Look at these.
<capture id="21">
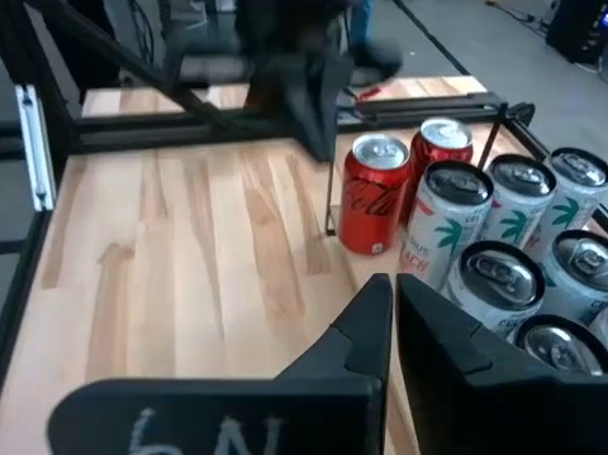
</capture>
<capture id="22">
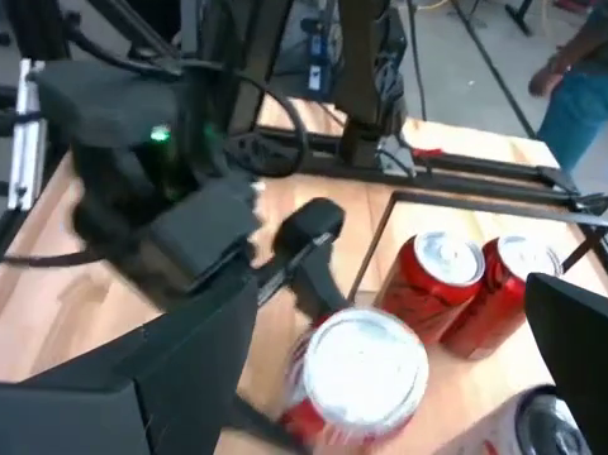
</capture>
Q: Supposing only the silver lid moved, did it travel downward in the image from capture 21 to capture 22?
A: yes
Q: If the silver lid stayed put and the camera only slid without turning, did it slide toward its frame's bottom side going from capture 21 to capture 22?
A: no
